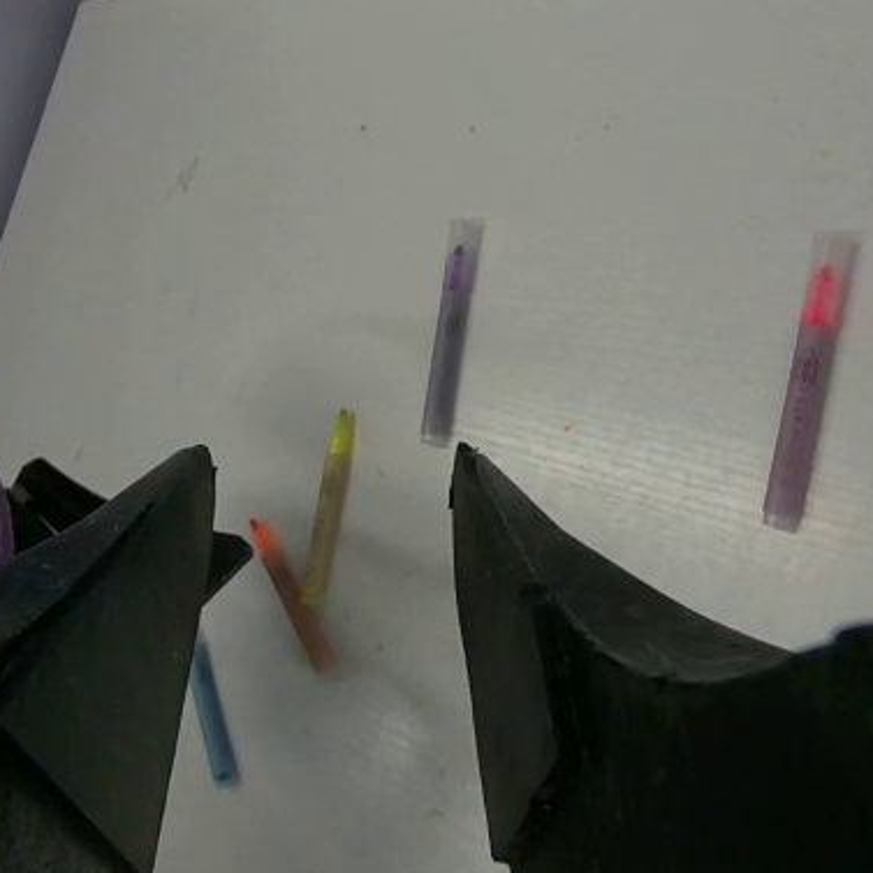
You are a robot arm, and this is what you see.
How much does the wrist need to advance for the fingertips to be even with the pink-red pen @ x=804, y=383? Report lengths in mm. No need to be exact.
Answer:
The pink-red pen @ x=804, y=383 lies ahead of the gripper tips, along the gripper axis, by 145 mm.
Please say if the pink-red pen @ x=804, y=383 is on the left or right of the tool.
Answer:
The lateral correction needed for the pink-red pen @ x=804, y=383 is to the right.
